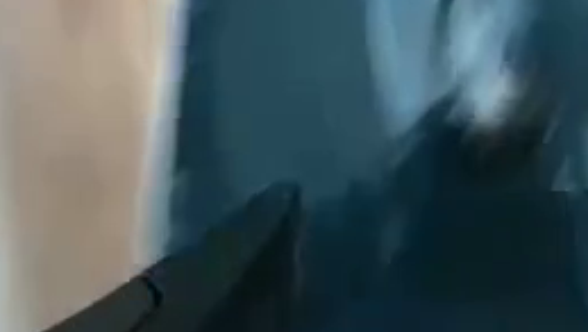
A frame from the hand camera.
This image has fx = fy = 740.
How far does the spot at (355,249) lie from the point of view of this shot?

15.1 cm

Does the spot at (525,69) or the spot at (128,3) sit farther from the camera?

the spot at (128,3)

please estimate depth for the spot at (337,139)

15.2 cm

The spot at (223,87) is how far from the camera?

15.9 cm

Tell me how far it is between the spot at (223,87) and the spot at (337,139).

2.7 cm

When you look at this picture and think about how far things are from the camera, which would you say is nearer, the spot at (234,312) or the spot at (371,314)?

the spot at (234,312)

